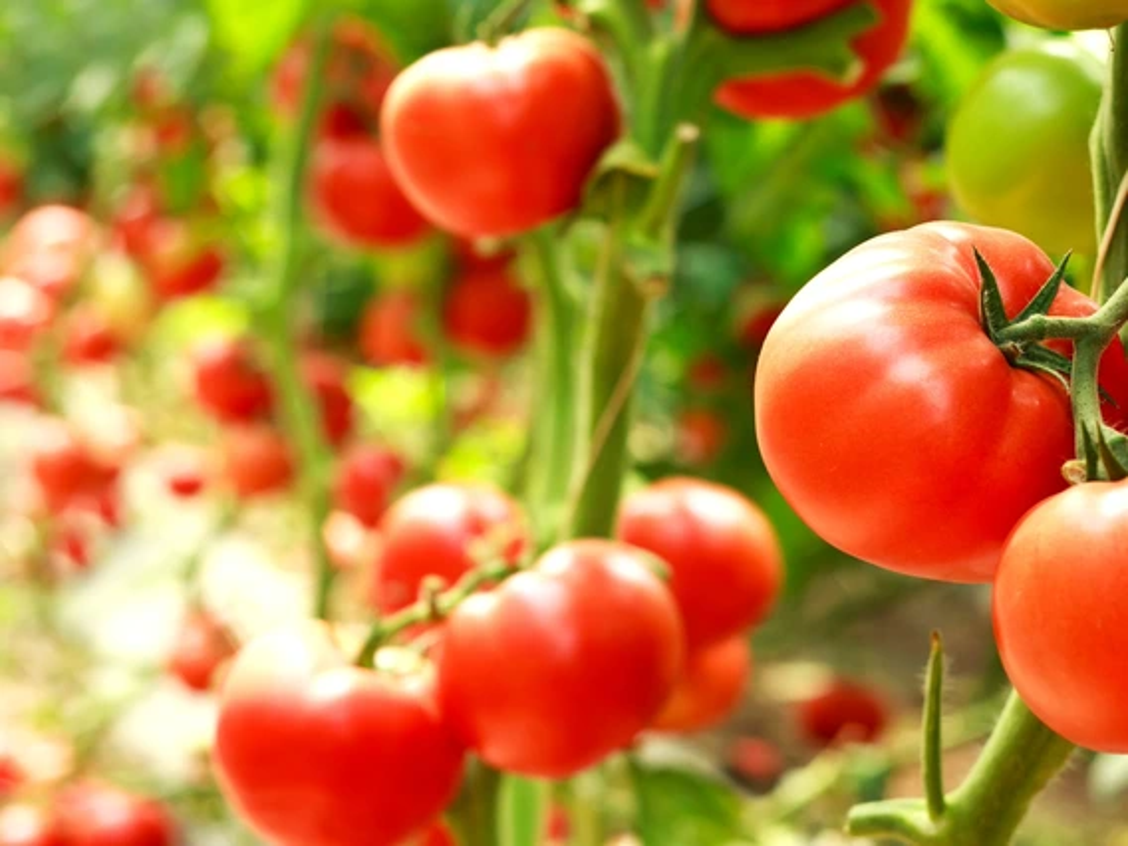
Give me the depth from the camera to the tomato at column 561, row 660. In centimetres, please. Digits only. 60.3
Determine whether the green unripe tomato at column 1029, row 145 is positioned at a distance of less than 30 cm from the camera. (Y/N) N
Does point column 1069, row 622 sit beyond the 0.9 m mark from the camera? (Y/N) N
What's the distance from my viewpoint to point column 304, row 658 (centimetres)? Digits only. 64.4
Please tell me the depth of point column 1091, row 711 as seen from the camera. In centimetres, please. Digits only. 43.3
